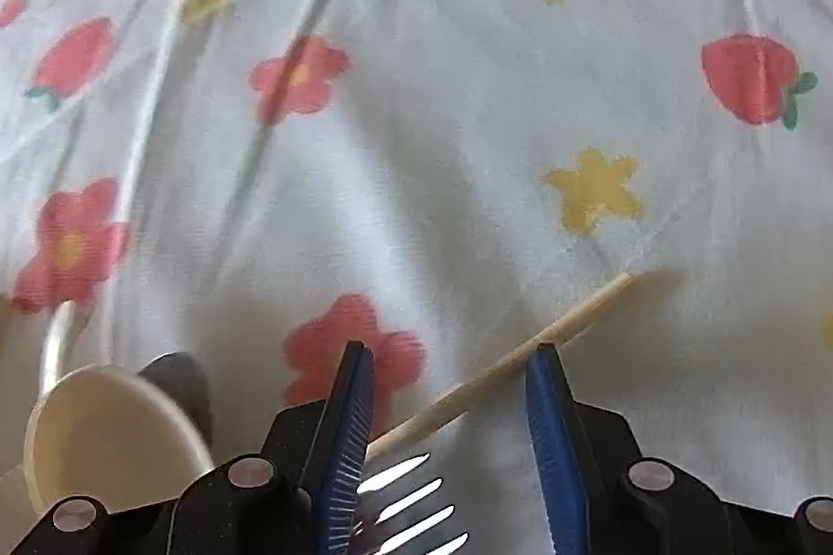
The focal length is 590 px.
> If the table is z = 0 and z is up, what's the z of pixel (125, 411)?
2.1 cm
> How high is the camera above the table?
13.7 cm
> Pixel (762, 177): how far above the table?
0.0 cm
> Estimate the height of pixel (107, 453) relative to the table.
1.8 cm
